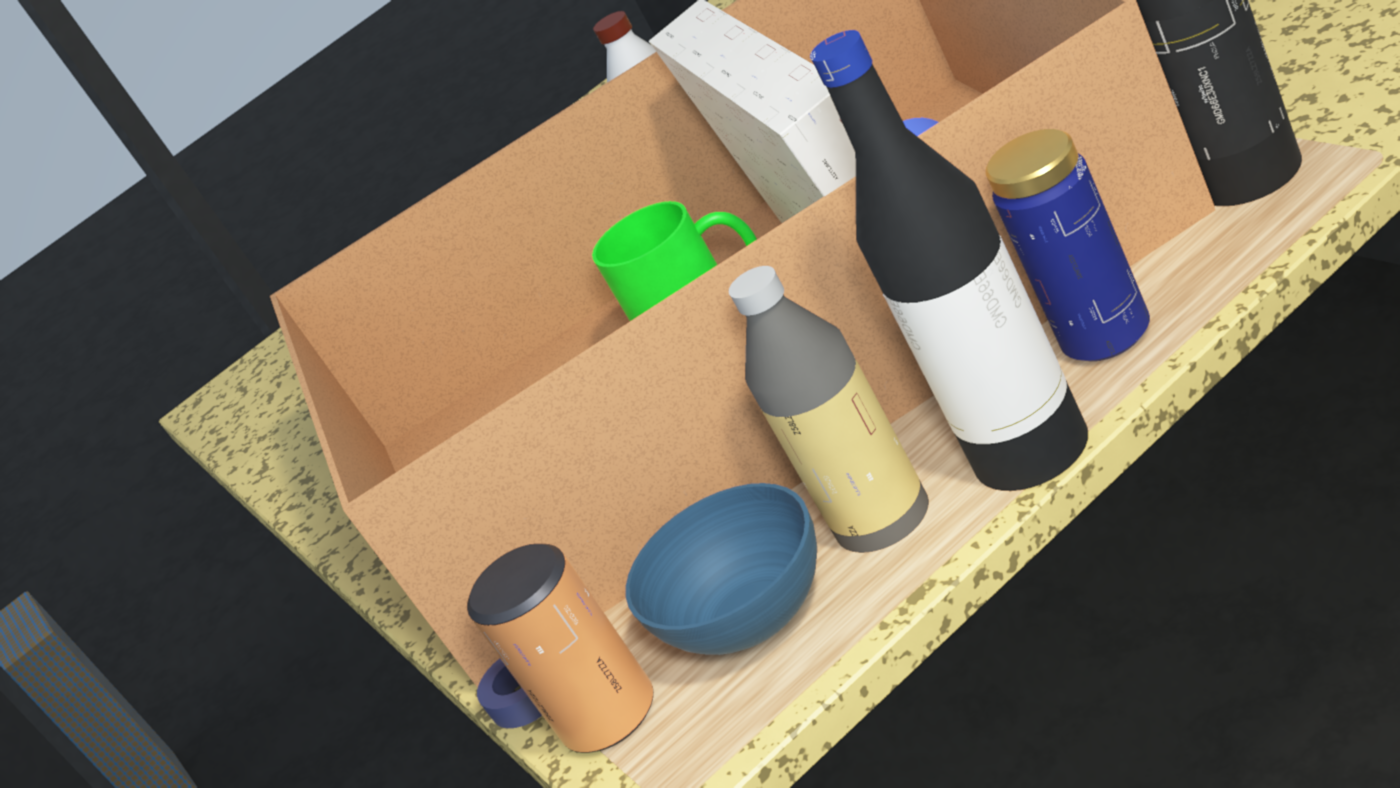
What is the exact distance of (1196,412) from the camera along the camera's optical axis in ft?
7.683

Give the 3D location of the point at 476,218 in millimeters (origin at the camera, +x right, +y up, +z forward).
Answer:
(-185, 145, 1495)

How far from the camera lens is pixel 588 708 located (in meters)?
1.076

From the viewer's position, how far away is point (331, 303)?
1483 mm

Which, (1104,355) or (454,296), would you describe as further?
(454,296)

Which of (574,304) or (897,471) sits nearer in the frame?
(897,471)

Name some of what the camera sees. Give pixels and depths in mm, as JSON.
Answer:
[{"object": "bottle", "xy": [952, 287], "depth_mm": 1028}, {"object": "jar", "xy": [1067, 245], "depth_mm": 1118}]

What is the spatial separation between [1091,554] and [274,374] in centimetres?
102.6

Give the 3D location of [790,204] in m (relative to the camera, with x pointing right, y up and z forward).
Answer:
(0.069, 0.144, 1.371)

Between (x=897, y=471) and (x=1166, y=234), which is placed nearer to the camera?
(x=897, y=471)

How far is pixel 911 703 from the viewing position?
2.166 meters

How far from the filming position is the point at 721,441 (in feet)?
3.905

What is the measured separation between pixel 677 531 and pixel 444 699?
60.78 inches

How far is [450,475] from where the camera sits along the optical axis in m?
1.136

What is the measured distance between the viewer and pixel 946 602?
1.071 metres

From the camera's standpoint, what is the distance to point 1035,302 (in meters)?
1.228

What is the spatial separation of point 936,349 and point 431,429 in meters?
0.601

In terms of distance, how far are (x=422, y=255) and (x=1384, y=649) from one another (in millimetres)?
1102
